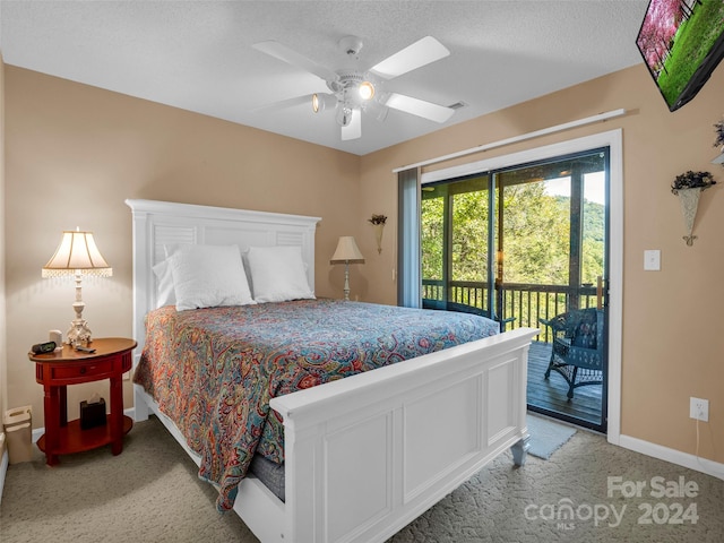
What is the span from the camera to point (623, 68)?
2422mm

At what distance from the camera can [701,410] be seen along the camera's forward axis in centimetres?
216

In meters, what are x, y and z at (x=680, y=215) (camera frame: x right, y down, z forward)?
(1.92, -0.34, 2.22)

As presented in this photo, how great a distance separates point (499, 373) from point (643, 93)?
6.63 ft

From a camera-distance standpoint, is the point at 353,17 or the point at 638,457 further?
the point at 638,457

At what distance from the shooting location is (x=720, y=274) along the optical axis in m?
2.09

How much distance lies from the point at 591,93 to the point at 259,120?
266 centimetres

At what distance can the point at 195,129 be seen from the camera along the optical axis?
3.17 meters

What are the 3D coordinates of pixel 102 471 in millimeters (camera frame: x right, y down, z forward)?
(-1493, 1148, 2123)

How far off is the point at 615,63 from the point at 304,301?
9.03 feet

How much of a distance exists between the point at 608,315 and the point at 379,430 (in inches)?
81.9

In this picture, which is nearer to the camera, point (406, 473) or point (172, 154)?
point (406, 473)

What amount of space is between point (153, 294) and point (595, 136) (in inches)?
136

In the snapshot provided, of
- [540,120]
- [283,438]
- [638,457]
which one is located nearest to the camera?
[283,438]

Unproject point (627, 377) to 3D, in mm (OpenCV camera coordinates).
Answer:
(1770, 706, 2463)

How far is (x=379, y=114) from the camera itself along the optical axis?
2.19 metres

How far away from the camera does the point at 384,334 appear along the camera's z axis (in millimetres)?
1709

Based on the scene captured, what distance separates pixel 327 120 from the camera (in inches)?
132

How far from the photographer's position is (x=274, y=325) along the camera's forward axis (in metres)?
1.96

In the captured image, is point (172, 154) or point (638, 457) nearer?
point (638, 457)

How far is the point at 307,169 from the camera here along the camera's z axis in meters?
3.96

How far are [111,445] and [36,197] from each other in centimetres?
170

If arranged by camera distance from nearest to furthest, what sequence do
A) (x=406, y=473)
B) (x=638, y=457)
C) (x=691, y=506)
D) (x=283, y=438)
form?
(x=283, y=438) < (x=406, y=473) < (x=691, y=506) < (x=638, y=457)
